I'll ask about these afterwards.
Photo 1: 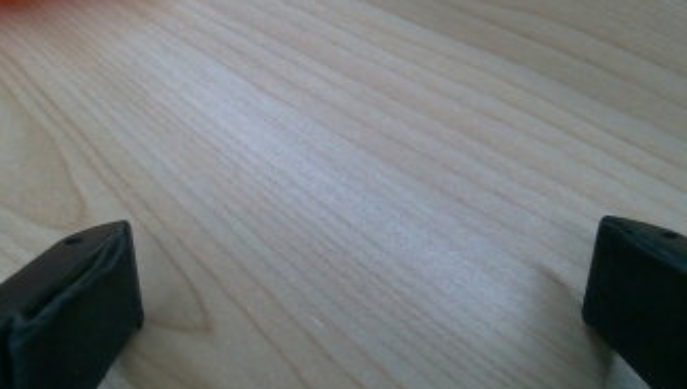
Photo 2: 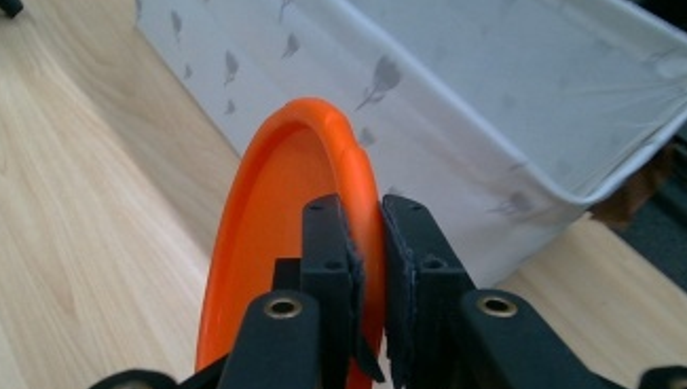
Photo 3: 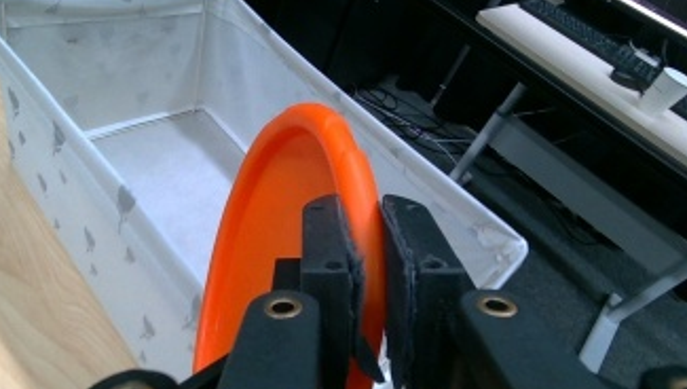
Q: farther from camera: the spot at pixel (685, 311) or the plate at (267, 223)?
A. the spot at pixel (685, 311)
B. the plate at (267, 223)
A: A
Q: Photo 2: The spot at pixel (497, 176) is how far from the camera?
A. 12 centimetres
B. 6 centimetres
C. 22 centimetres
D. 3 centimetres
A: C
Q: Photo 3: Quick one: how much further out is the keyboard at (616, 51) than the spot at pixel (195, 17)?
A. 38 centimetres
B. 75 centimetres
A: B
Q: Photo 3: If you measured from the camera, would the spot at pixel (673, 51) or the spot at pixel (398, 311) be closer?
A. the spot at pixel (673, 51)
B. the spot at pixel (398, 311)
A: B
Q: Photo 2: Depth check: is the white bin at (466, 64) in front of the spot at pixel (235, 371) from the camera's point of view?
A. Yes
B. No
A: B
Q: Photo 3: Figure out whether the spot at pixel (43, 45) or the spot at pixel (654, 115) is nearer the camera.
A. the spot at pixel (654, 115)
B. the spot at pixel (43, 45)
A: B
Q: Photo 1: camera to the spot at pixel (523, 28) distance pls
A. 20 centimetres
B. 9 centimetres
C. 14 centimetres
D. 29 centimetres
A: C
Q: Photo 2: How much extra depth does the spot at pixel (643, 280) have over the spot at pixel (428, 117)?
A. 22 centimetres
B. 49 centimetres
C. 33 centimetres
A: A
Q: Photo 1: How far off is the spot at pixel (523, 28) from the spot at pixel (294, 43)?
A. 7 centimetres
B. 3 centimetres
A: A
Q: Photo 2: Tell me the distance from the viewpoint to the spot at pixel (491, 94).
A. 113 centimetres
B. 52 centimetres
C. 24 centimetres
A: B
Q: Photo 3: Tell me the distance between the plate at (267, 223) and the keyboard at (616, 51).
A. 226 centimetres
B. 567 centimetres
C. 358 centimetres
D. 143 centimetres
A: D
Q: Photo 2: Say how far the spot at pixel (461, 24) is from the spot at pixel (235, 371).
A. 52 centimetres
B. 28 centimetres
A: A
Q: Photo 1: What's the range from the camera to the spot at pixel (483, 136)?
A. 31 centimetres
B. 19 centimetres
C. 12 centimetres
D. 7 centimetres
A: C
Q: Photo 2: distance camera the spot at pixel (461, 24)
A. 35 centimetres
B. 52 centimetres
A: B
